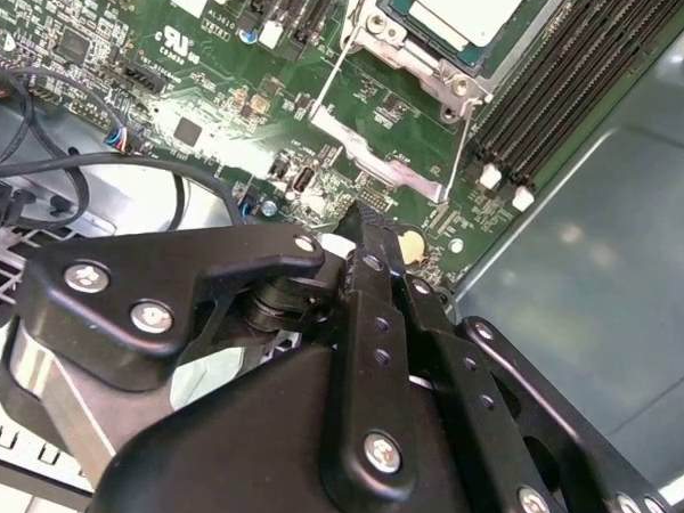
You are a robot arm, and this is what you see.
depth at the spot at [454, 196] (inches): 9.1
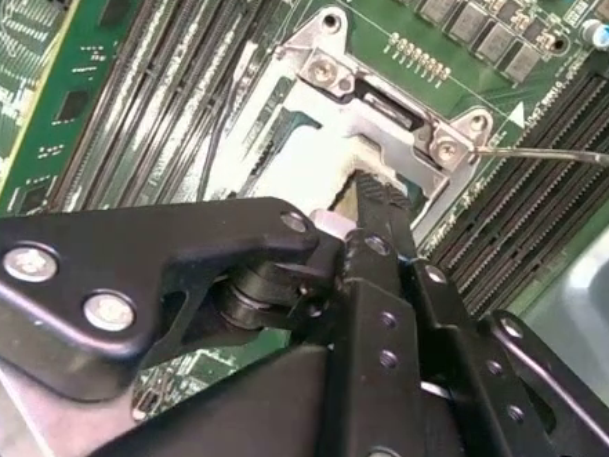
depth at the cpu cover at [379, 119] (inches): 6.7
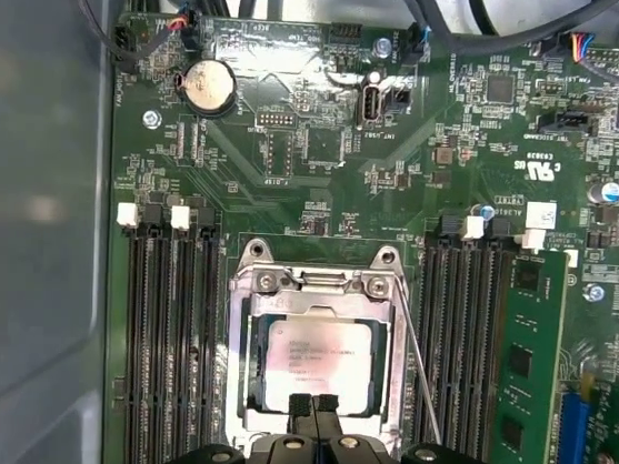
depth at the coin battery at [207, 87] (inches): 7.0
